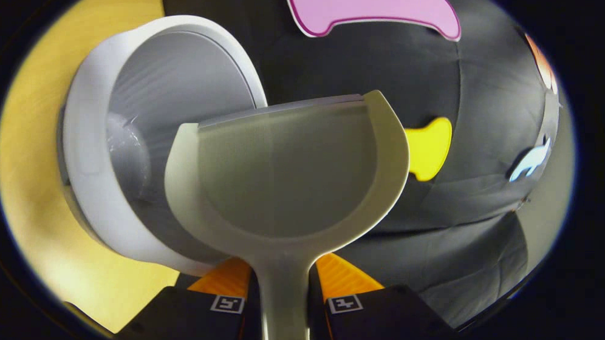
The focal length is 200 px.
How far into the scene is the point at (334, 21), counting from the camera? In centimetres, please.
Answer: 22.0 centimetres
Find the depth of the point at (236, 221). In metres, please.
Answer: 0.146 metres
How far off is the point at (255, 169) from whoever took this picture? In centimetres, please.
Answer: 15.7 centimetres
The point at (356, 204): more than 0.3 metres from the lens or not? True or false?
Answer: false
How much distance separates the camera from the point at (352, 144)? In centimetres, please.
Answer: 15.6 centimetres
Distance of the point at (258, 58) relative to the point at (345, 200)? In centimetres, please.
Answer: 31.3 centimetres
